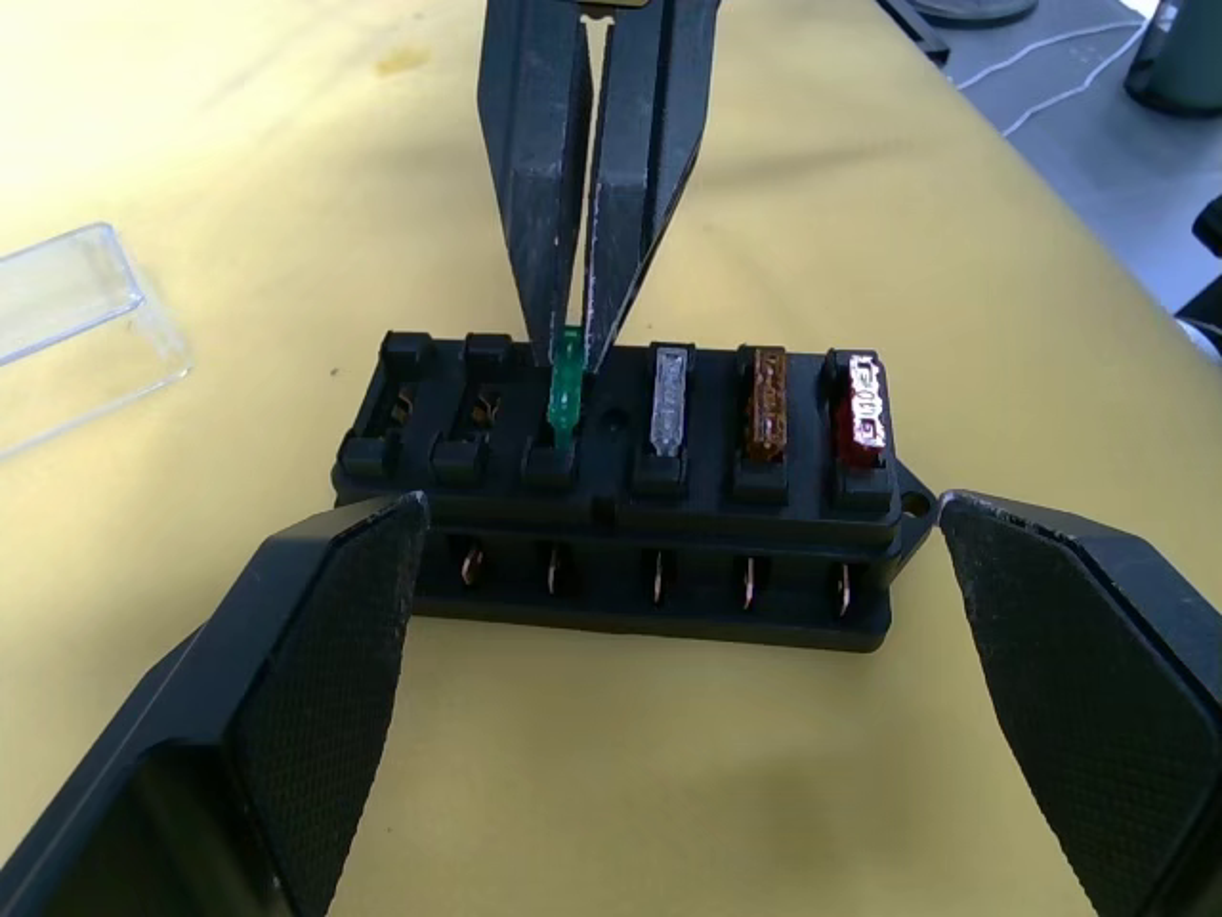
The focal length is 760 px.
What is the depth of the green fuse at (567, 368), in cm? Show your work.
Physical size ≈ 2.1 cm
Edges: (560, 446), (572, 326)
Size in the image = √((572 - 560)² + (446 - 326)²) = 121 px
Distance from the camera = focal length · physical size / size in the image = 760 · 2.1 / 121 = 13.2 cm
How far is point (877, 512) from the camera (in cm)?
11.6
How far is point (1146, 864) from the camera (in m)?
0.063
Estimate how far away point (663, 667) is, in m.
0.131
